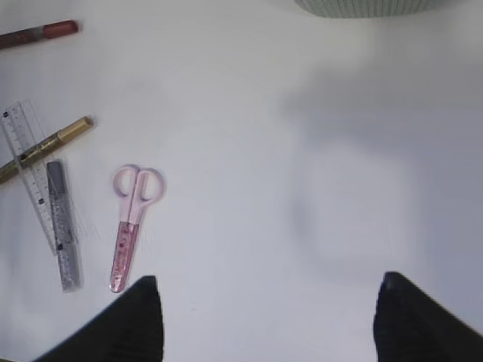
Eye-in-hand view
If this photo were mirrored by mistake, on which side of the scissors @ column 136, row 203 would the ruler @ column 19, row 139 appear, right or left?
1: right 2: left
1
If a reach ended at the ruler @ column 19, row 139 instead of the scissors @ column 136, row 203, which way must the arm go to fix it, right or left?
1: left 2: right
2
